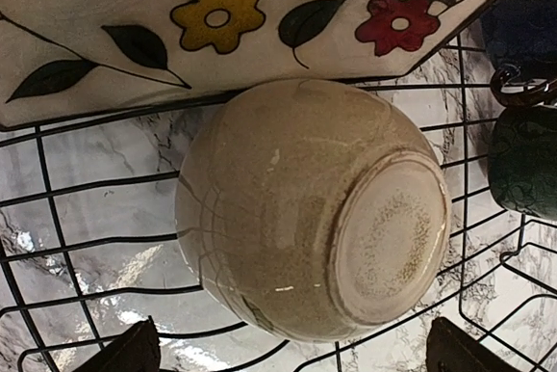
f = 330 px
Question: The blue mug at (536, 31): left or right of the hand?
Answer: right

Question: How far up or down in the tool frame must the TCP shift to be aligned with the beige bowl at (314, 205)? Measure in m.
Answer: up by 0.043

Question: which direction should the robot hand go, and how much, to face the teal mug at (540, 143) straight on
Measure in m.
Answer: right by 0.167; up by 0.034

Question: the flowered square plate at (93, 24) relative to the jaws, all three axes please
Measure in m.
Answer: left by 0.064; up by 0.095; forward by 0.034

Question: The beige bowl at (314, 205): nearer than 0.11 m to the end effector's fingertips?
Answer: Yes

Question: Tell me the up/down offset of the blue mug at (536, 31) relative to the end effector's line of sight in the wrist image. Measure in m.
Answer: up by 0.106

